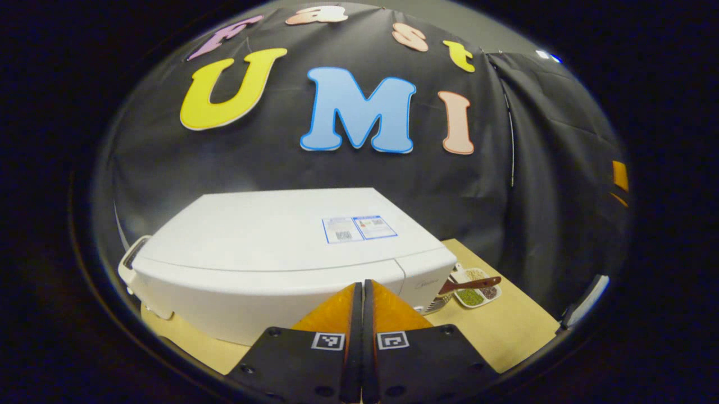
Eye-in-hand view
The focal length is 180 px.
<question>is there a small divided dish here
(Y/N)</question>
<answer>Y</answer>
<question>How far away does the white microwave oven at (281, 247) sit from the point where this was shot?</question>
<answer>By my estimate, the white microwave oven at (281, 247) is 6.9 inches from the camera.</answer>
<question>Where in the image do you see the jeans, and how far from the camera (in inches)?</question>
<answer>I can't spot any jeans.</answer>
<question>What is the distance between the camera and the sticker at (363, 226)?</question>
<answer>The distance from the camera to the sticker at (363, 226) comes out to 9.2 inches.</answer>
